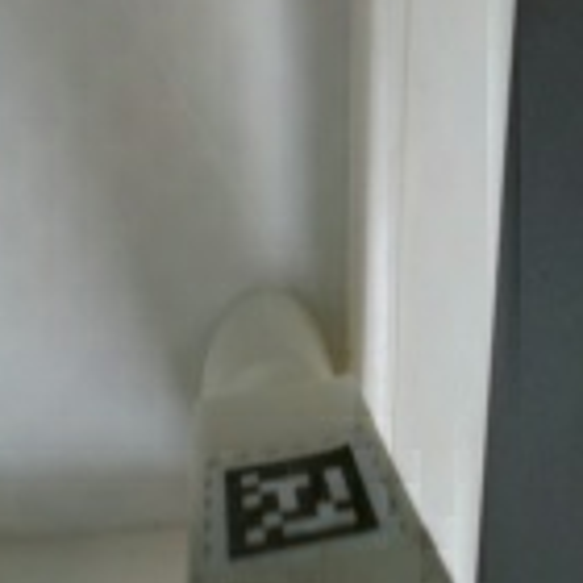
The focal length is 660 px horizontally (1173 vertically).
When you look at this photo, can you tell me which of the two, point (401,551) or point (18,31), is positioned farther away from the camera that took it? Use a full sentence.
Of point (401,551) and point (18,31), the camera is farther from point (18,31).
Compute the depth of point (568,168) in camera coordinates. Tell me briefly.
In camera coordinates, point (568,168) has a depth of 16.1 cm.
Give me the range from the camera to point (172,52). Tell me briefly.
The range from the camera to point (172,52) is 14.6 cm.
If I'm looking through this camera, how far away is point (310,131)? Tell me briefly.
From the lens, point (310,131) is about 15.1 cm away.
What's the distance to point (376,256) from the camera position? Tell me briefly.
Point (376,256) has a depth from the camera of 13.0 cm.
